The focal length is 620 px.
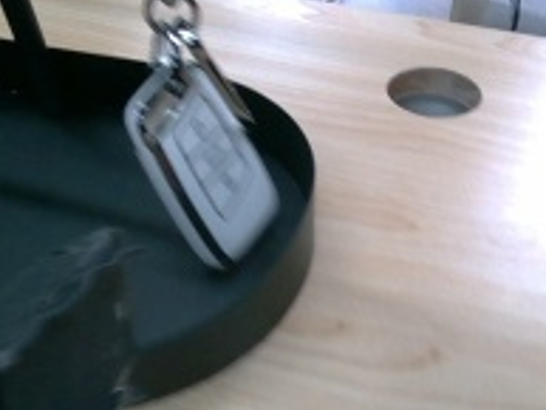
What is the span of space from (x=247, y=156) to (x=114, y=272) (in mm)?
145

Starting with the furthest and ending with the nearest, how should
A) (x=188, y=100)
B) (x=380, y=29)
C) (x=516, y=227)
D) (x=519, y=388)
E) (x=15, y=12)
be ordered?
(x=380, y=29), (x=15, y=12), (x=516, y=227), (x=188, y=100), (x=519, y=388)

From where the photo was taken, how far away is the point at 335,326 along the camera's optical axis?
0.21 meters

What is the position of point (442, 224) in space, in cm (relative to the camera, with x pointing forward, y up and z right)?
(24.6, -0.8, 7.0)

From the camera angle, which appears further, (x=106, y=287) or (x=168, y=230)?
(x=168, y=230)

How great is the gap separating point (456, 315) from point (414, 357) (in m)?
0.03

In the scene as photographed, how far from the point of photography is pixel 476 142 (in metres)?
0.29

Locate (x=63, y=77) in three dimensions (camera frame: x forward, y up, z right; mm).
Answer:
(297, 59, -96)

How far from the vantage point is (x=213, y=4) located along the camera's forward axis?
1.348 feet

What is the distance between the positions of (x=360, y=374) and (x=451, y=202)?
96 mm

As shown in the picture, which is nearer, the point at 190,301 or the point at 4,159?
the point at 190,301

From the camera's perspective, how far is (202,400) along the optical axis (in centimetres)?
19.2

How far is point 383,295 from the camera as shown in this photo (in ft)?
0.72

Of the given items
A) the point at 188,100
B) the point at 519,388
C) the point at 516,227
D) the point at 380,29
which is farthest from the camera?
the point at 380,29

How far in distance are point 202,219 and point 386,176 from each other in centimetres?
9.8

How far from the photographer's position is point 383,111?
12.21 inches

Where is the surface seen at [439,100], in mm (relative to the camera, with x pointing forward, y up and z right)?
(317, 55, 88)

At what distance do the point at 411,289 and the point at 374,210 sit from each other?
4.5 centimetres

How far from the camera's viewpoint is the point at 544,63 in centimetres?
34.1

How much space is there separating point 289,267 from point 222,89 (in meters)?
0.07

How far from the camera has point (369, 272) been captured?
0.23 metres

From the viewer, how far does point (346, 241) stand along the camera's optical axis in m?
0.24

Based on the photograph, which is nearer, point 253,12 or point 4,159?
point 4,159
